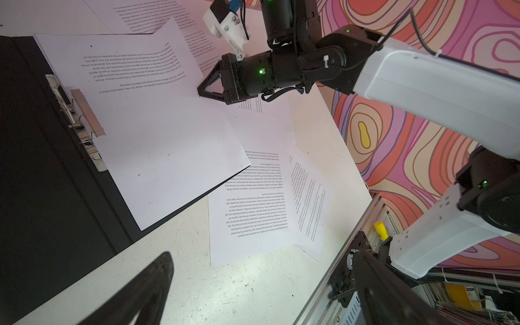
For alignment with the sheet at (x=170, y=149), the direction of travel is left.
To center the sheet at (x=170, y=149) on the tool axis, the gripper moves 15 centimetres left and 4 centimetres down.
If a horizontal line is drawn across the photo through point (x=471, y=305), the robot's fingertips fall above it.
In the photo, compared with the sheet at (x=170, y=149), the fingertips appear lower.
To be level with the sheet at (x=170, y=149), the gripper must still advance 23 centimetres.
